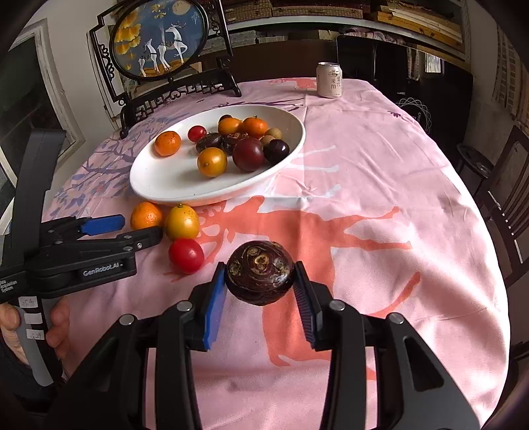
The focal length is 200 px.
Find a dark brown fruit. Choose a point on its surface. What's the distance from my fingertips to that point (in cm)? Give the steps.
Where the fingertips would meet: pixel (263, 272), depth ≈ 12.9 cm
Dark brown fruit: pixel (260, 269), depth ≈ 10.9 cm
Forward = object depth − fingertip depth = 10.9 − 12.9 = -2.0 cm
Right of the fingertips ≈ -0.2 cm
Down from the fingertips ≈ -0.7 cm
Distance = √(forward² + right² + down²) = √((-2.0)² + (-0.2)² + (-0.7)²) = 2.1 cm
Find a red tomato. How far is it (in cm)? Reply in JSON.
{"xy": [186, 254], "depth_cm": 15.9}
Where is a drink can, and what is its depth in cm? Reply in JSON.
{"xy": [327, 72], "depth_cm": 37.2}
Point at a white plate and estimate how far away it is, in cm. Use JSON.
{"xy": [173, 179], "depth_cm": 26.2}
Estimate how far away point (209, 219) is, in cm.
21.0
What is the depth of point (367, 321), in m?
0.07
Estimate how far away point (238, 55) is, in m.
0.96
